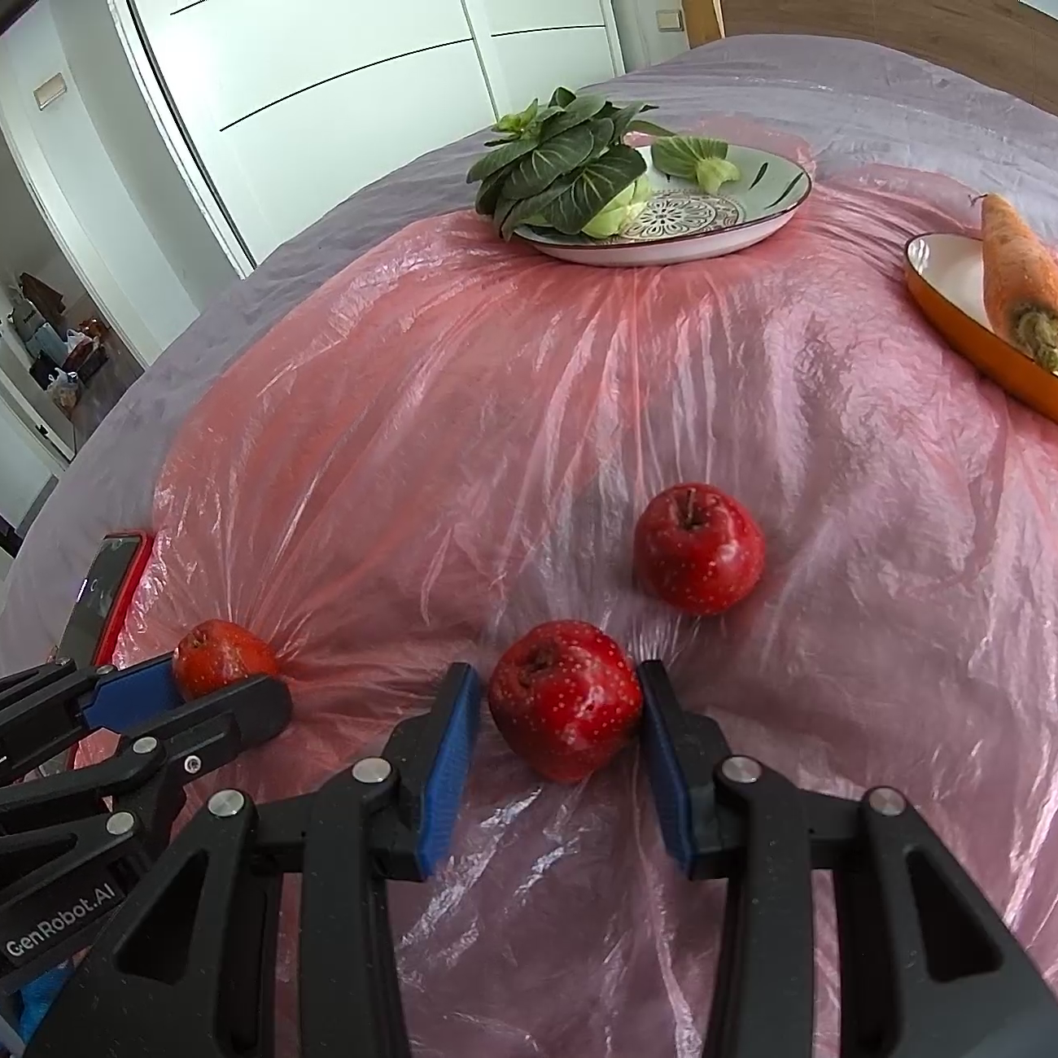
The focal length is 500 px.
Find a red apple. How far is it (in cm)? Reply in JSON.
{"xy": [562, 692], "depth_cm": 9.6}
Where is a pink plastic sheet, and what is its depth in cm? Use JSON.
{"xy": [978, 622], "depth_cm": 9.0}
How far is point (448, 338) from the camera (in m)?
0.189
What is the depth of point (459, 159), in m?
0.385
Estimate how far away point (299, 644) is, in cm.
13.6
